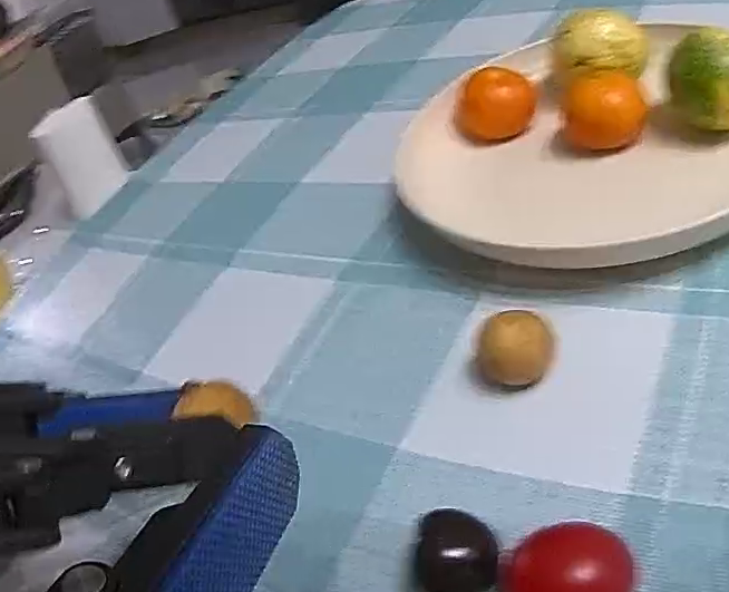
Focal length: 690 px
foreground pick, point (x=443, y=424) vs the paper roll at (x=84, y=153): Point (x=443, y=424)
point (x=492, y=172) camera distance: 32.0 cm
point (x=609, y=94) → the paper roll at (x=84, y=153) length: 54.8 cm
